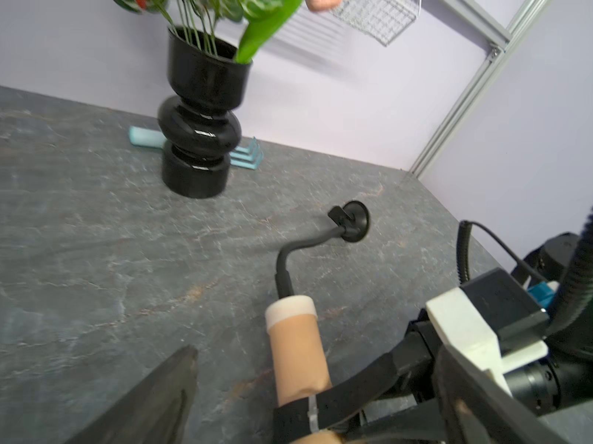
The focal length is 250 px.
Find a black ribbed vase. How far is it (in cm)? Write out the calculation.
Location: (200, 127)
Edges: (189, 196), (209, 54)
Span in pixels = √((209 - 189)² + (196 - 54)²) = 143 px
Physical span ≈ 17.5 cm
Depth = focal length × physical span / span in pixels = 250 × 17.5 / 143 = 30.6 cm
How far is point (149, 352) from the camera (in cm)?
21.4
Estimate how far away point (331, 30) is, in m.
0.517
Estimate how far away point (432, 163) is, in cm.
83.9
